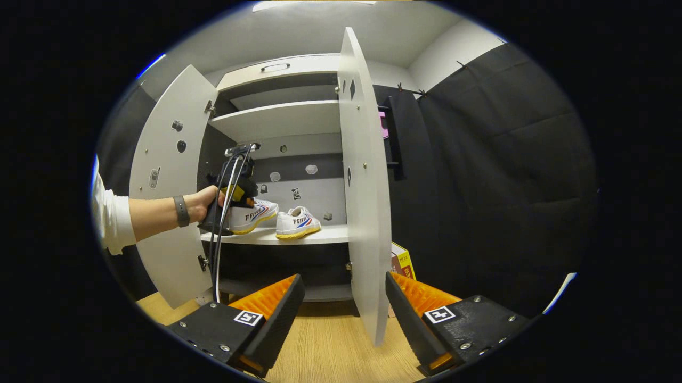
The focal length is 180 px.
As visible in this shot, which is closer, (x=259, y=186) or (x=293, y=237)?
(x=293, y=237)

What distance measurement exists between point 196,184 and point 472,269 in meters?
1.323

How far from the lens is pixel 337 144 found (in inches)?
28.87

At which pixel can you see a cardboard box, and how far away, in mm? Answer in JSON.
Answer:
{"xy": [402, 263], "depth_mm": 462}

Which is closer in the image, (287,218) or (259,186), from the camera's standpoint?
(287,218)

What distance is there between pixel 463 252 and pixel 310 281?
2.744 feet

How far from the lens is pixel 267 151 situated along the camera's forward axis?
0.696 metres

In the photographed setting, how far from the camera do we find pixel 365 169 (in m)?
0.210

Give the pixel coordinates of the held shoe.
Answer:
(255, 214)

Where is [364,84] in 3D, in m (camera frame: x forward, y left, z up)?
(0.180, -0.029, 0.166)

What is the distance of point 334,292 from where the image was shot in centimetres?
41.6

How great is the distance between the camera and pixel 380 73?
1.492 m

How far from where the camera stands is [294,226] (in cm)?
39.6

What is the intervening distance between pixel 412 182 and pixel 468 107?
65.9 cm

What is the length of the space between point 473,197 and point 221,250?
1.213 meters

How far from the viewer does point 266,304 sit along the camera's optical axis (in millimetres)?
88

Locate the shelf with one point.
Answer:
[325, 233]

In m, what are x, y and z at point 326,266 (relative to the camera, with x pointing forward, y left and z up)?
(0.624, 0.061, -0.319)

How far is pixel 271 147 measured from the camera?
698 millimetres

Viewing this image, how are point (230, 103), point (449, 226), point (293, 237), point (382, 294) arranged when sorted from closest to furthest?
point (382, 294) → point (293, 237) → point (230, 103) → point (449, 226)
